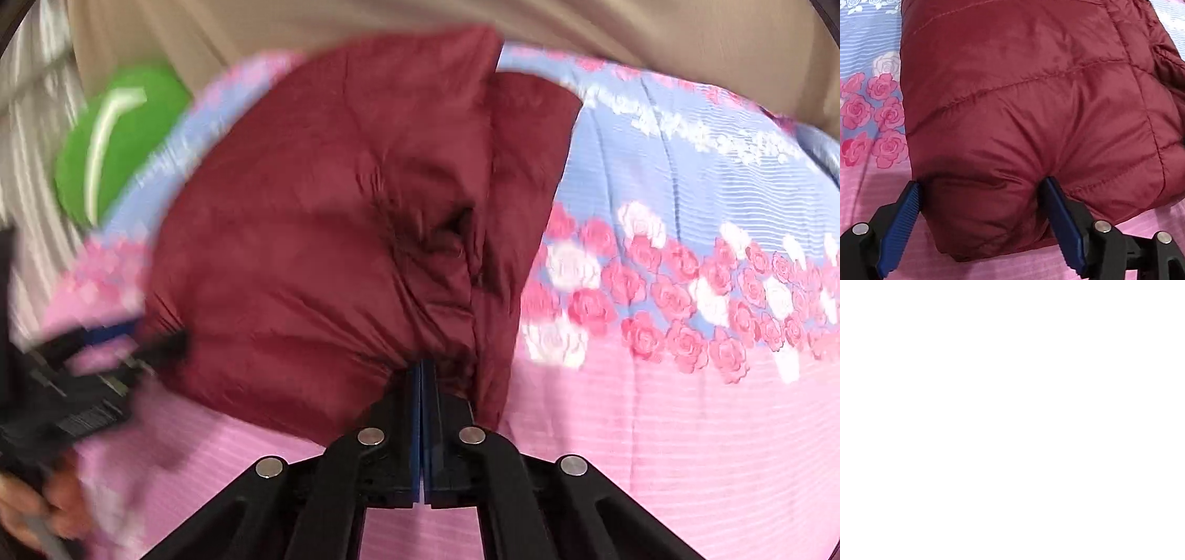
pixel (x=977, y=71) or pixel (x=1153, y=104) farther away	pixel (x=1153, y=104)
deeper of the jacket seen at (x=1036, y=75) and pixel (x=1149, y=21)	pixel (x=1149, y=21)
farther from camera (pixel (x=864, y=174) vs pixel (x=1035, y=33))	pixel (x=864, y=174)
